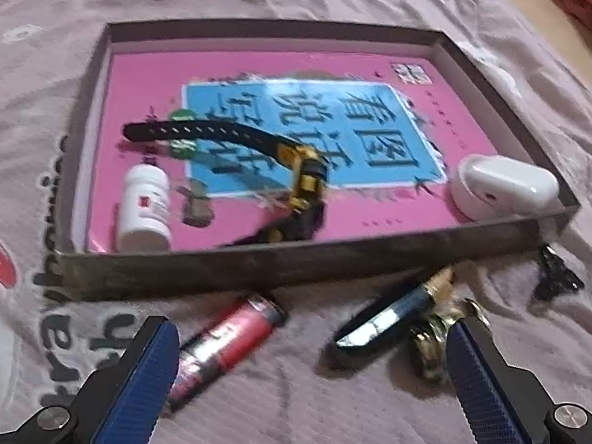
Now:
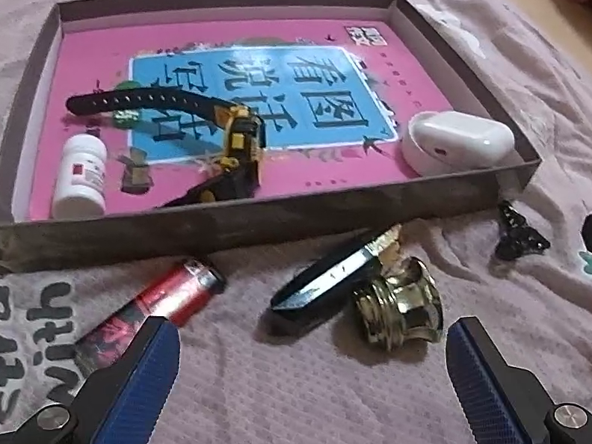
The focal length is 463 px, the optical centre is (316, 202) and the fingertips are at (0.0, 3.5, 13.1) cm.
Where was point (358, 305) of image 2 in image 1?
[416, 343]
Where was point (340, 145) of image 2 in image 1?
[393, 185]
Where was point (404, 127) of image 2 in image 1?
[452, 169]
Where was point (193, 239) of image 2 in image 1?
[257, 275]
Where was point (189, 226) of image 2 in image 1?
[253, 262]
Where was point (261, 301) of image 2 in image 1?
[320, 336]
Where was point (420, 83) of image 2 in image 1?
[465, 124]
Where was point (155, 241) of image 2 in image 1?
[220, 276]
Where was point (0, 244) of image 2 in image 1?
[60, 271]
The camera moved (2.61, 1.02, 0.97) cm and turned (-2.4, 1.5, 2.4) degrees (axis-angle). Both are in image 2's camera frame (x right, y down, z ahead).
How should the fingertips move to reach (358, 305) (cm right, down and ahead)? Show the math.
Same point in image 1: (416, 343)
Lens distortion: too large to triangulate
Depth ~ 20.7 cm
Right of the camera = (x - centre x) * depth / focal length = (358 - 316) * 20.7 / 463 = 1.9 cm
Down from the camera = (y - centre y) * depth / focal length = (305 - 202) * 20.7 / 463 = 4.6 cm
Offset = (right, down, depth) - fingertips = (1.9, 4.6, 20.7) - (0.0, 3.5, 13.1) = (1.9, 1.1, 7.6) cm
Is that point where the fingertips would close? no
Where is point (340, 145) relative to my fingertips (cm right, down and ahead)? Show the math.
Same point in image 1: (393, 185)
Lens distortion: small
Corrected for the turn = (393, 185) rotated by (2.4, -1.5, -2.4) degrees = (380, 163)
Shift in x = 380 - 340 = 40 px
Pixels from centre = 380 - 316 = 64 px
Depth = (focal length * move right - pixels from centre * move ahead) / shift = (463 * 2.61 - 64 * 0.97) / 40 = (1208.43 - 62.08) / 40 = 1146.35 / 40 = 28.7 cm
Right of the camera = (x - centre x) * depth / focal length = (340 - 316) * 28.7 / 463 = 1.5 cm
Down from the camera = (y - centre y) * depth / focal length = (145 - 202) * 28.7 / 463 = -3.5 cm
Offset = (right, down, depth) - fingertips = (1.5, -3.5, 28.7) - (0.0, 3.5, 13.1) = (1.5, -7.0, 15.6) cm
Is that point where the fingertips would close? no
